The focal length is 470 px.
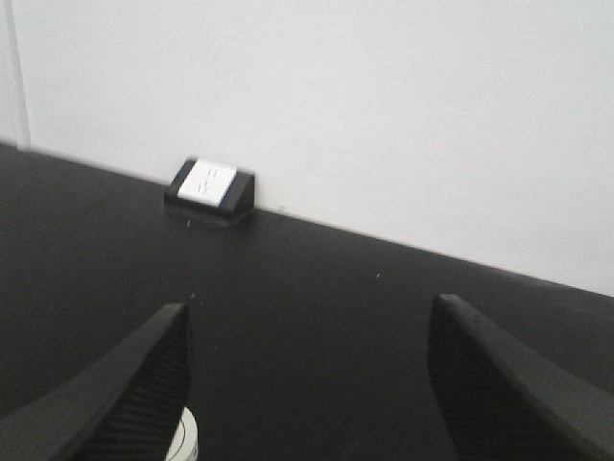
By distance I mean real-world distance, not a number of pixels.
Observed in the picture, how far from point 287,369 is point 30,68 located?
87.1 cm

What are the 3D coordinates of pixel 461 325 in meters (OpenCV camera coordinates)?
(0.034, 0.024, 0.104)

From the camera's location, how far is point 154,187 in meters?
0.960

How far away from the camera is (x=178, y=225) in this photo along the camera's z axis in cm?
82.8

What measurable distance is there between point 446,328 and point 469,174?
0.694 m

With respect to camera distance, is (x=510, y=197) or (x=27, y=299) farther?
(x=510, y=197)

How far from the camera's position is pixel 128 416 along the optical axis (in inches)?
3.15

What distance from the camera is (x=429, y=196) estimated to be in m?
0.799

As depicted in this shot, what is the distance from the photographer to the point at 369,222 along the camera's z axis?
2.806 feet

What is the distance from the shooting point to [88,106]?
3.237 feet

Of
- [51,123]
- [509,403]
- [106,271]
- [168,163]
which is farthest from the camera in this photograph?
[51,123]

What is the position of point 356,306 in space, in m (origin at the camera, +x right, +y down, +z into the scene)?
(0.069, 0.127, 0.663)

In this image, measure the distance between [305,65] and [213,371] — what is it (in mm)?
503

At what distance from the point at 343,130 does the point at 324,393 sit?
44.7 centimetres

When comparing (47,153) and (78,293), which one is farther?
(47,153)

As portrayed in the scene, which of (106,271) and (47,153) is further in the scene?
(47,153)

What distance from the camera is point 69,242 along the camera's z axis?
748mm

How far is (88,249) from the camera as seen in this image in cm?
73.5

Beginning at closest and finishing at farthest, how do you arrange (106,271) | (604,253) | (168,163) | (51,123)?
(106,271), (604,253), (168,163), (51,123)

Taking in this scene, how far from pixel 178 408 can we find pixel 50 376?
18.96 inches

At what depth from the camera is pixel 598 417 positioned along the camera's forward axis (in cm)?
7.0

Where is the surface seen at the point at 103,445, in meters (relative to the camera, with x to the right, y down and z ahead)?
(-0.030, 0.034, 0.071)
